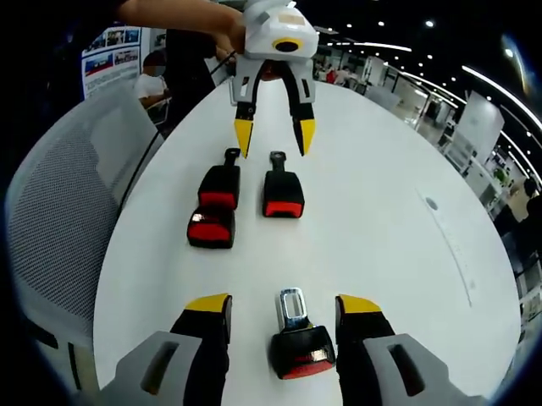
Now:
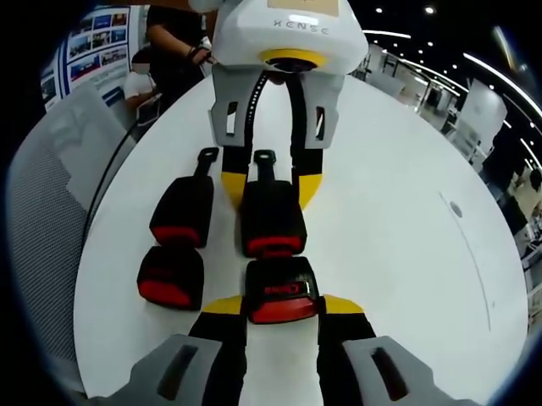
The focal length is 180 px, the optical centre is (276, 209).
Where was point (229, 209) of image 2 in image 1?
[251, 192]
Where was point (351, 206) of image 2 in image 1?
[337, 192]
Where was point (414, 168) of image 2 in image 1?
[395, 171]
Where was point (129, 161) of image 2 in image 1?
[162, 153]
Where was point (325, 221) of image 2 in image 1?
[319, 200]
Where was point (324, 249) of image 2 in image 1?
[318, 217]
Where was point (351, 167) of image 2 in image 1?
[340, 167]
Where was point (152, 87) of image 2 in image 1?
[163, 90]
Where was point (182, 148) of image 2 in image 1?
[209, 146]
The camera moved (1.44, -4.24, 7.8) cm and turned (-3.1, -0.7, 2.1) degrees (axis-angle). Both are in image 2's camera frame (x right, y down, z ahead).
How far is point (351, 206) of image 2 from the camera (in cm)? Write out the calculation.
In image 1: (337, 192)
Lens distortion: small
With the camera's turn undone = (337, 192) rotated by (3.1, 0.7, -2.1) degrees = (339, 180)
Disparity in y = 180 − 206 = -26 px
Pixels from centre = 180 − 209 = -29 px
Depth = (focal length × move down − pixels from centre × move ahead) / disparity = (180 × (-4.24) − (-29) × 7.8) / (-26) = (-763.2 − (-226.2)) / (-26) = -537 / (-26) = 20.7 cm
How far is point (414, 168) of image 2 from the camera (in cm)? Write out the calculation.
In image 1: (395, 171)
Lens distortion: too large to triangulate
Depth ≈ 27.8 cm
